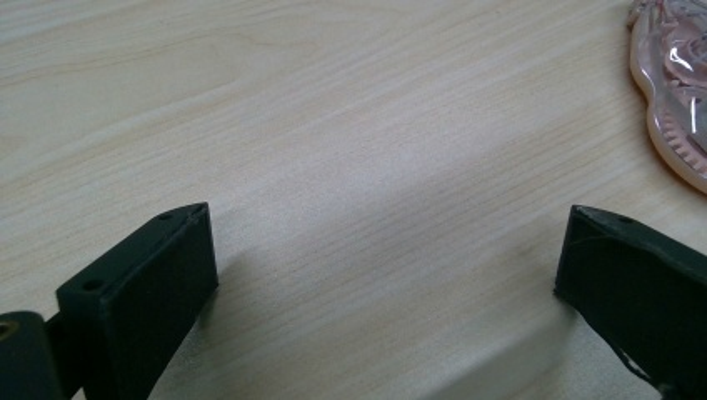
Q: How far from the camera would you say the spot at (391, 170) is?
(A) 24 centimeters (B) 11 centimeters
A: B
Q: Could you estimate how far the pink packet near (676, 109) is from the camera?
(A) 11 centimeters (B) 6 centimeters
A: A
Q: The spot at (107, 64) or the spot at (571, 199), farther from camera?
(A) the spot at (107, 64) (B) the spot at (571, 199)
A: A
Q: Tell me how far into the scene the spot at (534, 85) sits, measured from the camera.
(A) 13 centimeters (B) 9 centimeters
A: A
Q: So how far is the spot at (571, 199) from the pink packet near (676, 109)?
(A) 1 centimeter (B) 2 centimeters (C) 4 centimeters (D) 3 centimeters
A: C
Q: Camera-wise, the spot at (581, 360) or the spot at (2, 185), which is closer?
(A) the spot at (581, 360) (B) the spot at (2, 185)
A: A
